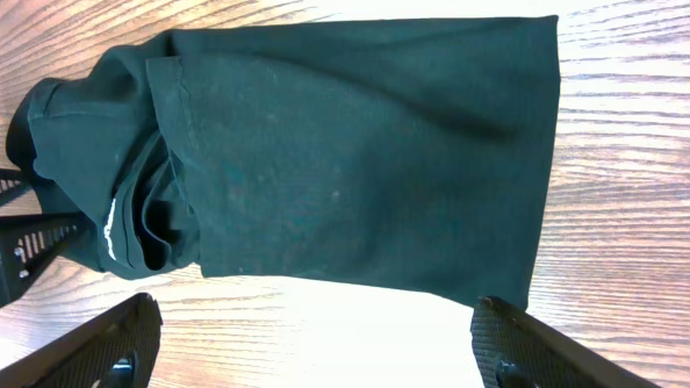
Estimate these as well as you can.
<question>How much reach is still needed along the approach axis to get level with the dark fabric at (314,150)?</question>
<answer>0.142m</answer>
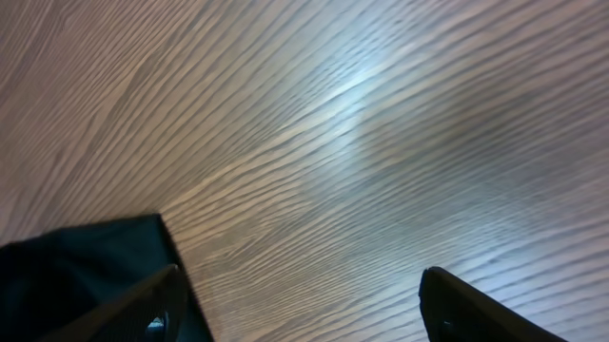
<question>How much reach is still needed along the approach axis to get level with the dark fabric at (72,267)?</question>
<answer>0.206m</answer>
